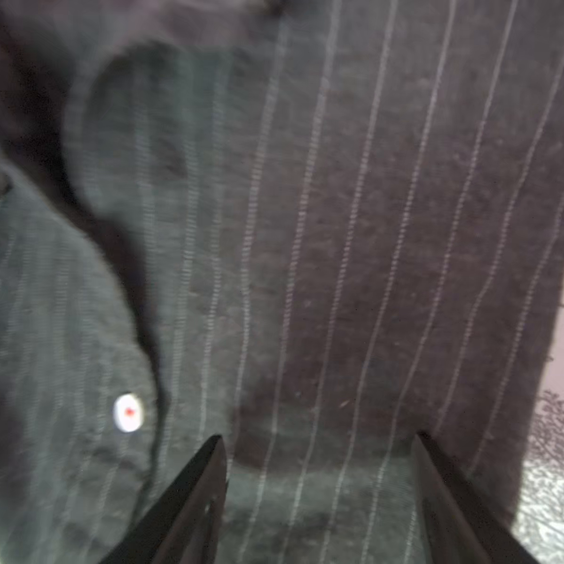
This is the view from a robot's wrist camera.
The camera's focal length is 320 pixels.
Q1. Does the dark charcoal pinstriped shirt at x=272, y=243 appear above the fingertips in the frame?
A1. Yes.

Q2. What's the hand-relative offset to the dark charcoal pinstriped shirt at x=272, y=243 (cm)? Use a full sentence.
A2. From the current fingertip position, the dark charcoal pinstriped shirt is reached by moving 1 centimeter to the left, 5 centimeters up and 3 centimeters forward.

